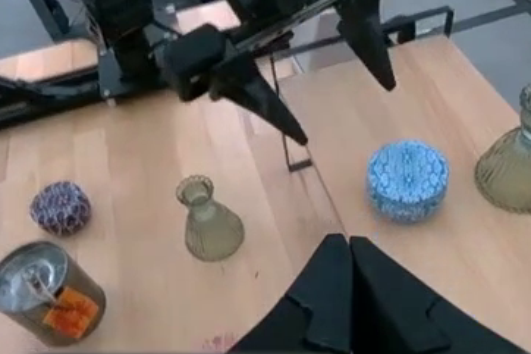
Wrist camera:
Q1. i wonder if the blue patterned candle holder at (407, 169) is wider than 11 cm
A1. no

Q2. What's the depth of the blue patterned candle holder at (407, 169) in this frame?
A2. 0.364 m

